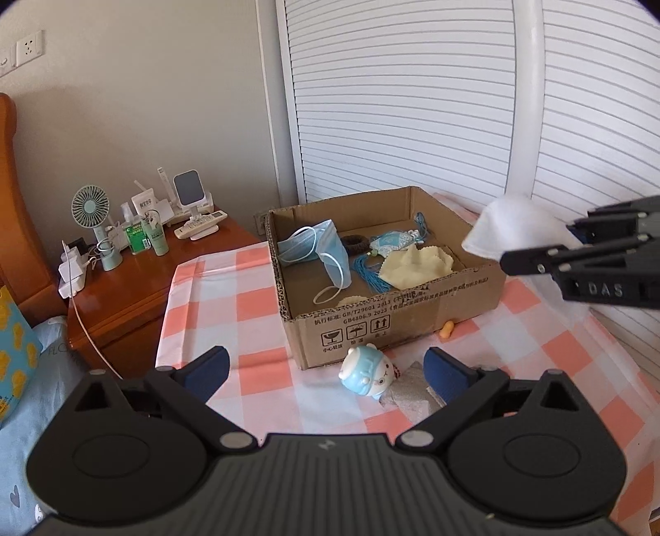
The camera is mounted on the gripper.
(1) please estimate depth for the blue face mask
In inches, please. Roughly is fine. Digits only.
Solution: 14
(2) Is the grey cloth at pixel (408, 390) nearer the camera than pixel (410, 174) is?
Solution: Yes
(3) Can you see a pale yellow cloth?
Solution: Yes
